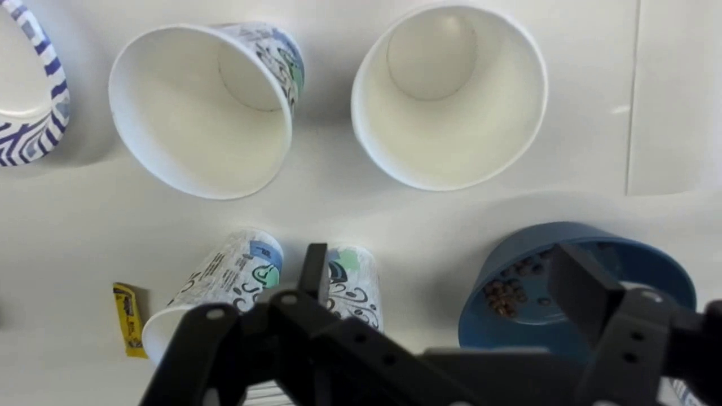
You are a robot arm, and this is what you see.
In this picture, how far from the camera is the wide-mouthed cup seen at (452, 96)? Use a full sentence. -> In camera coordinates, the wide-mouthed cup seen at (452, 96) has a depth of 295 millimeters.
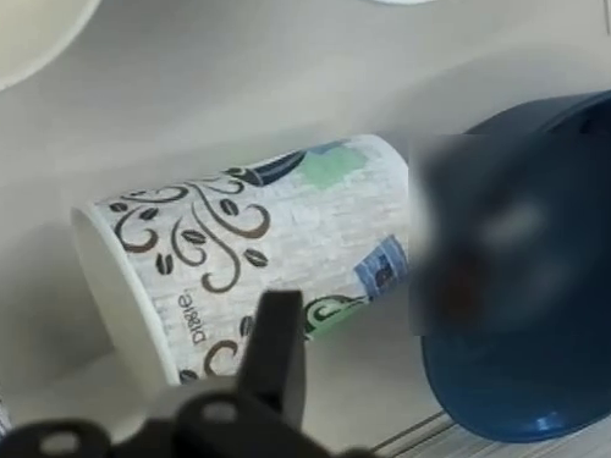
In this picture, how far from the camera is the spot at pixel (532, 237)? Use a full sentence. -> In camera coordinates, the spot at pixel (532, 237) has a depth of 445 millimeters.
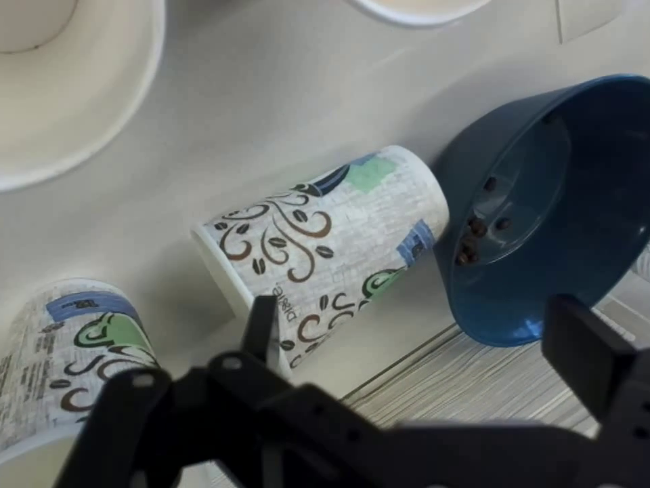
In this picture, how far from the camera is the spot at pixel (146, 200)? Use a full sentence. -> In camera coordinates, the spot at pixel (146, 200) has a depth of 250 millimeters.
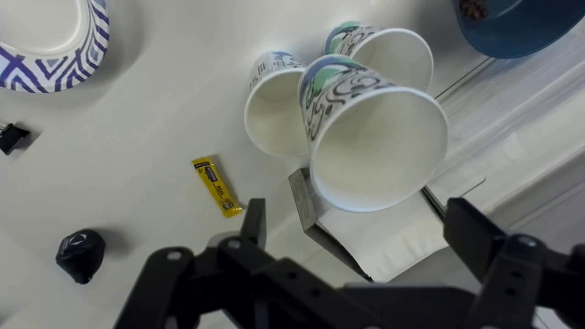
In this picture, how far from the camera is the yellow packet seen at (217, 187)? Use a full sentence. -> In camera coordinates, the yellow packet seen at (217, 187) has a depth of 468 millimeters.
